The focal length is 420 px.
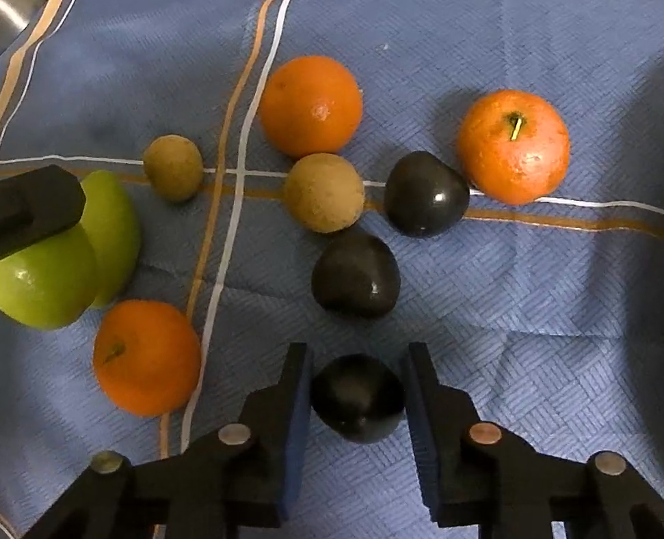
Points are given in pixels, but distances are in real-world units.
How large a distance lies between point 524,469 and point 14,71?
37.8 cm

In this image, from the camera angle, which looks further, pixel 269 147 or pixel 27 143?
pixel 27 143

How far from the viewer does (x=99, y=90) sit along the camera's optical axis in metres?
0.188

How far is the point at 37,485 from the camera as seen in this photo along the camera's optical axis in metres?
0.150

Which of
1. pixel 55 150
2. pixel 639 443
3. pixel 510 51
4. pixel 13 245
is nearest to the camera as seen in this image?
pixel 13 245

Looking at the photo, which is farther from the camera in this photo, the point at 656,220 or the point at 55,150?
the point at 55,150

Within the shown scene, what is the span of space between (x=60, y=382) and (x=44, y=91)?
18.3cm

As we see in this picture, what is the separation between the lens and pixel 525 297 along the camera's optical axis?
122mm

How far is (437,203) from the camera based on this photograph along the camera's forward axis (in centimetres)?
12.0

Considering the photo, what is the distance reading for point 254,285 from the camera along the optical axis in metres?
0.145

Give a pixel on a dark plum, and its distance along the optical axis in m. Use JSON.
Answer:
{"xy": [357, 397], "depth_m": 0.110}

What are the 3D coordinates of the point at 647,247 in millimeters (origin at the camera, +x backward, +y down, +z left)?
(-113, -6, -107)

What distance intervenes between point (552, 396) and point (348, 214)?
3.41 inches

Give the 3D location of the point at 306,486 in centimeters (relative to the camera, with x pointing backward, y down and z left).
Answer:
(-12.6, 7.2, 0.9)

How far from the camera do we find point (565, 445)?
0.109 m

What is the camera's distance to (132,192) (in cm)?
16.7

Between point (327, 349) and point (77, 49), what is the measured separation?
243 mm

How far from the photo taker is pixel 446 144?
13.7 cm
